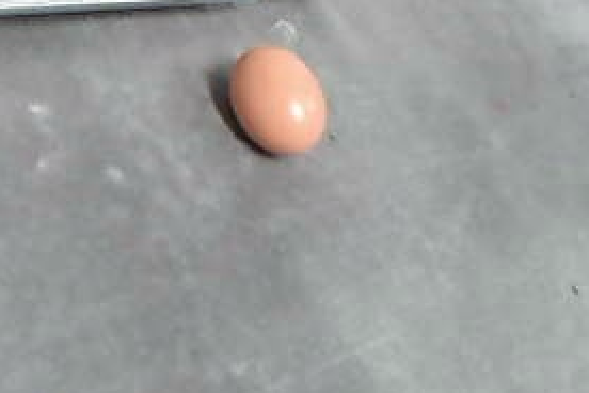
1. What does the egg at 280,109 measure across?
57 mm or so.
